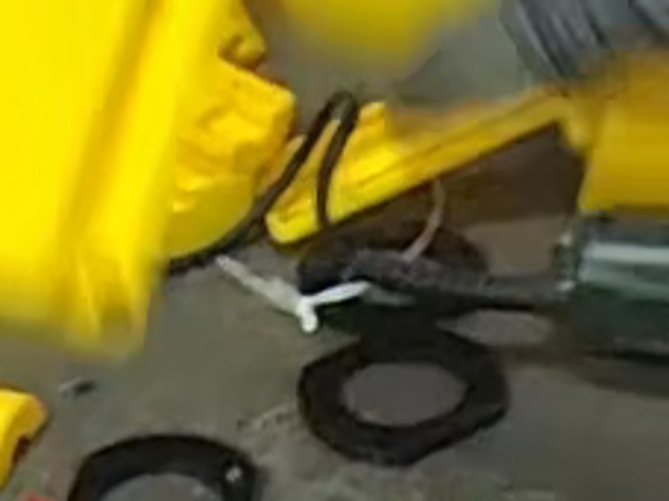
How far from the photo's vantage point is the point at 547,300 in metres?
0.484

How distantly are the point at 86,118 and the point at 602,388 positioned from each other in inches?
8.84

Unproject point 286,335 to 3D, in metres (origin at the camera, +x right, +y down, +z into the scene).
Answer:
(-0.015, 0.025, 0.509)

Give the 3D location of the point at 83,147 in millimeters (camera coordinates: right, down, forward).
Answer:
(-45, -18, 303)

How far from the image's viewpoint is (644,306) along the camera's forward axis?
47.9 centimetres

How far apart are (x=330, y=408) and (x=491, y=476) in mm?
55

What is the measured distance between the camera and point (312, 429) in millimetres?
478

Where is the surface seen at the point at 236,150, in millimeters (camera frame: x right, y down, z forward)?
(-31, -32, 541)

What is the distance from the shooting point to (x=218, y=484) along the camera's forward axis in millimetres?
453

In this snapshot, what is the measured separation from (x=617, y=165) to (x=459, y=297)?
0.058 metres

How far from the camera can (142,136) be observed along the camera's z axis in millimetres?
305

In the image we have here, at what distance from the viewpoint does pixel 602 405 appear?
1.572 feet

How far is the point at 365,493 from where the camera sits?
0.455 m

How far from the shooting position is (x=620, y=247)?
484 millimetres

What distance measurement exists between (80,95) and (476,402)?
0.673 feet

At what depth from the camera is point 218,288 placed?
0.527 meters
